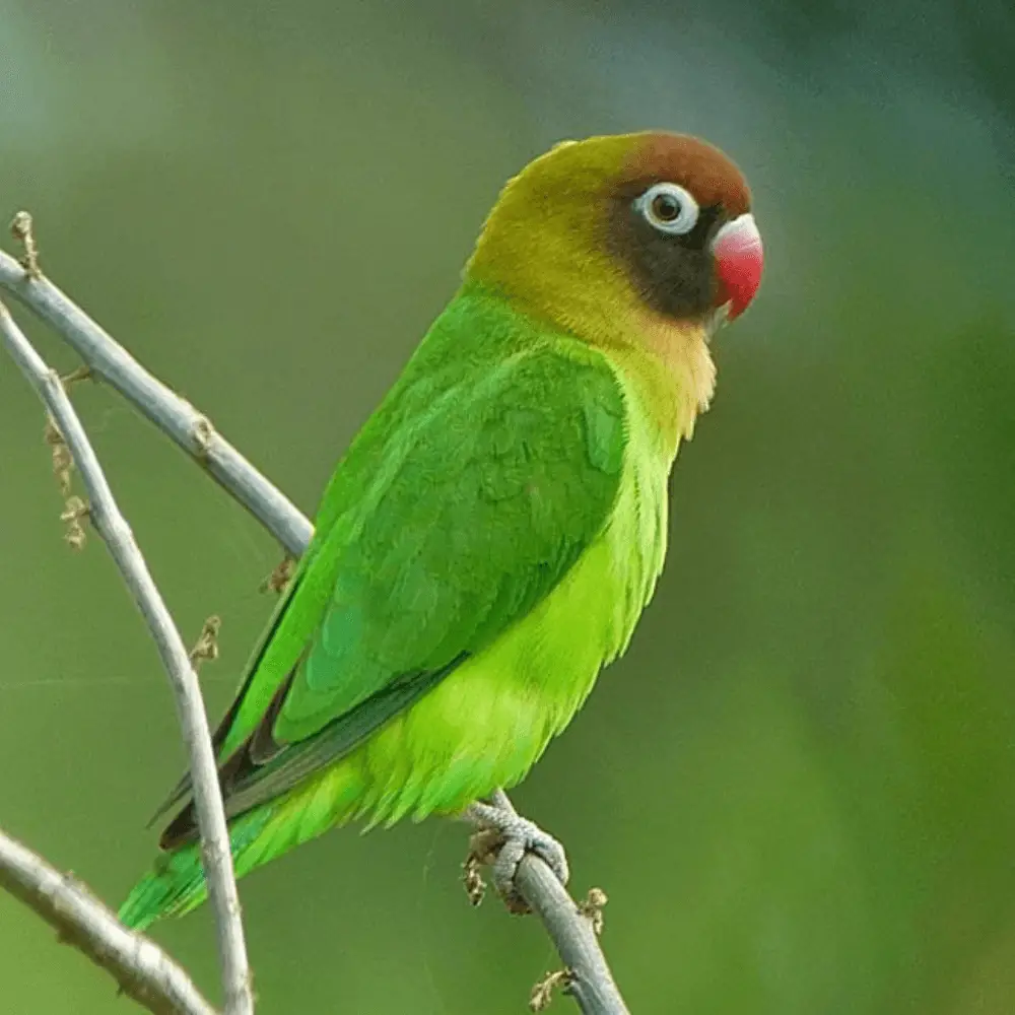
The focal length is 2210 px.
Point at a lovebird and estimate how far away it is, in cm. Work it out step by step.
Location: (491, 516)
Endpoints: (144, 924), (704, 144)
Size in the image = sqrt((704 - 144)**2 + (924 - 144)**2) = 960 px
Real size ~ 13.3 cm
Depth = focal length * real size / size in the image = 2210 * 13.3 / 960 = 30.6 cm
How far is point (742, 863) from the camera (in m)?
0.380
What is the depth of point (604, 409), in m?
0.310
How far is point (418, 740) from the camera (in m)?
0.299
